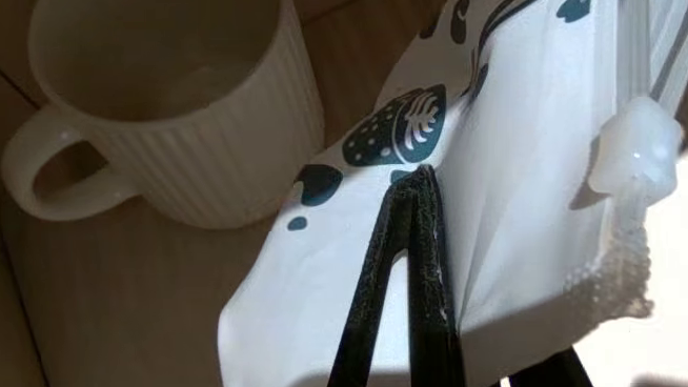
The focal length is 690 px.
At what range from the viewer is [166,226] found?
31.5cm

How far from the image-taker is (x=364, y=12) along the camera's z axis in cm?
35.6

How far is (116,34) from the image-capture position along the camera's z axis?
0.914ft

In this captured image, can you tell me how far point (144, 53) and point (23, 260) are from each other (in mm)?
111

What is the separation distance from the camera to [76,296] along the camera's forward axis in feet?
1.005

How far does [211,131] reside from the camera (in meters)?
0.235

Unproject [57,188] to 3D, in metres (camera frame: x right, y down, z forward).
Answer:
(-0.118, -0.002, 0.288)

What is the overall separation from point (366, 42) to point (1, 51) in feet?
0.537

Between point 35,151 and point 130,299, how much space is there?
0.084 meters

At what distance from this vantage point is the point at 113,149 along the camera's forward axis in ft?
0.803

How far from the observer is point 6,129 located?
12.26 inches

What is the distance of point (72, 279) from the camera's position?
310 millimetres

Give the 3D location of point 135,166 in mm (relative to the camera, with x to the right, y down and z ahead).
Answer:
(-76, -10, 254)

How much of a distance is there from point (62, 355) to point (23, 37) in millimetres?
133

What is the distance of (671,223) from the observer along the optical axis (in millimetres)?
290

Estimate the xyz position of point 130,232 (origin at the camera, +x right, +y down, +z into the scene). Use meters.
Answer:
(-0.096, 0.018, 0.316)

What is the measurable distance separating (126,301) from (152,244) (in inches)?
1.08
